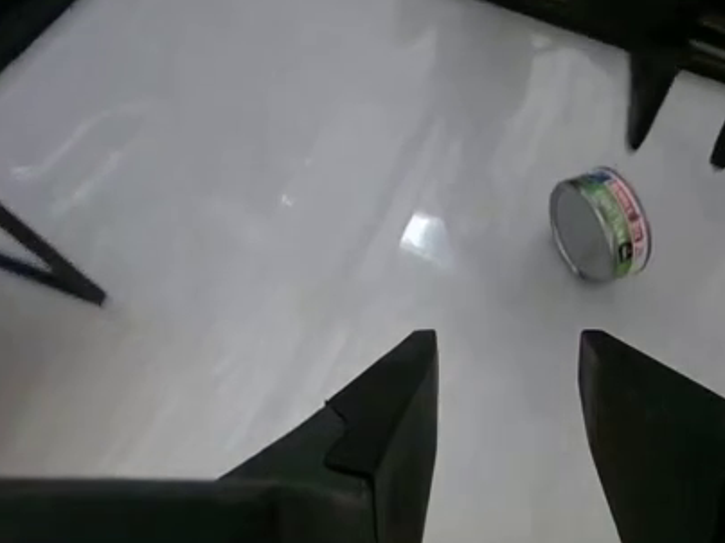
Prompt: I'd like to know which is nearer the camera: the surface at (134,308) or the surface at (562,8). Reply in plain English.
Response: The surface at (134,308), it seems.

Prompt: Give me the depth of the surface at (279,236). (Unit: millimetres) Reply in plain English.
Response: 474 millimeters or so.

Prompt: Quick one: depth of the surface at (164,243), in millimetres? Reply in plain English.
Response: The surface at (164,243) sits about 474 millimeters away.

Prompt: Depth reading at the surface at (295,160), in millimetres? Reply in plain English.
Response: Roughly 506 millimeters.

Prompt: What's the distance to the surface at (340,268) from the camera position, in millimetres? Reply in plain English.
Response: Its depth is about 460 millimeters.

Prompt: Depth estimate for the surface at (585,148), please. (Unit: millimetres) Reply in plain English.
Response: Estimated at 505 millimeters.

